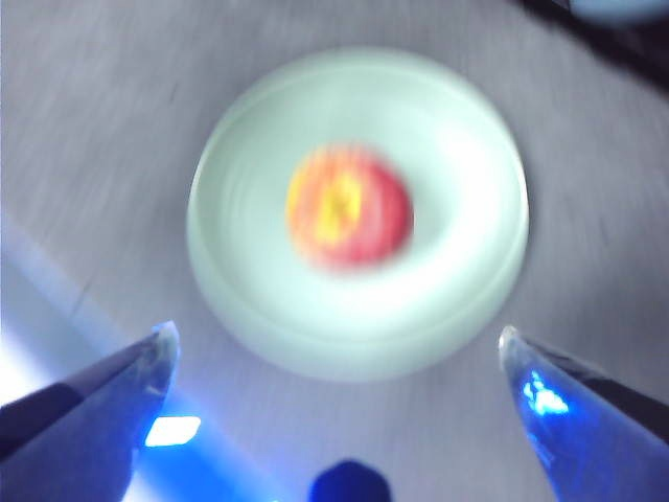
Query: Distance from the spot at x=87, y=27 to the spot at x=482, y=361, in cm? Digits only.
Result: 38.4
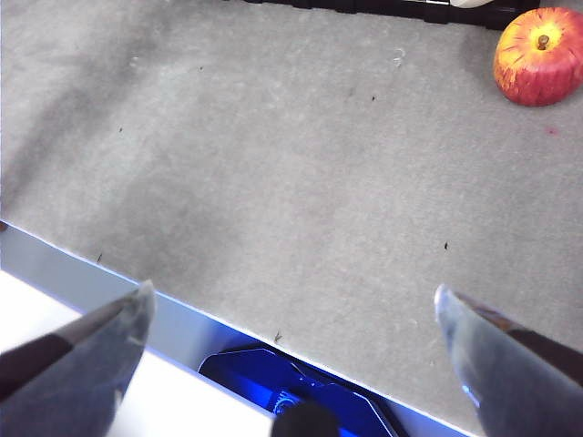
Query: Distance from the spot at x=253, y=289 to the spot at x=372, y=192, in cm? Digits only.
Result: 14.4
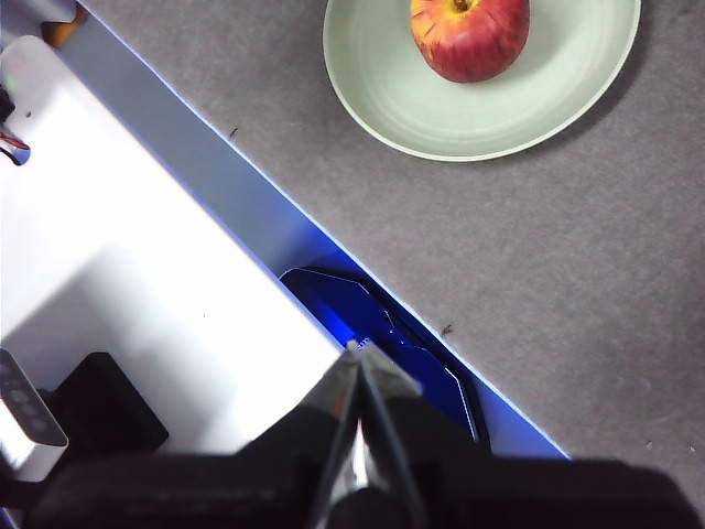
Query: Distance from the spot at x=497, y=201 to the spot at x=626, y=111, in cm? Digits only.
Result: 9.7
